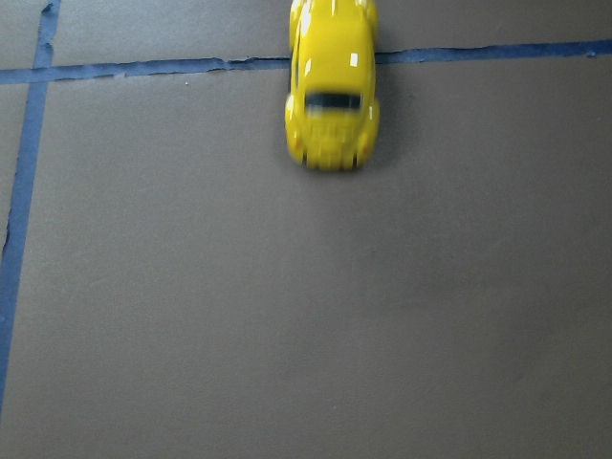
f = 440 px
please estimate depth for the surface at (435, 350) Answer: I'd estimate 19.9 centimeters.
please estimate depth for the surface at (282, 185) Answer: I'd estimate 22.6 centimeters.
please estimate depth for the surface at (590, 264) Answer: I'd estimate 21.3 centimeters.
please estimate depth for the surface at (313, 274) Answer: I'd estimate 21.0 centimeters.
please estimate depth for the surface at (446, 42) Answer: I'd estimate 25.9 centimeters.
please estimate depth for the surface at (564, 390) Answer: I'd estimate 19.3 centimeters.
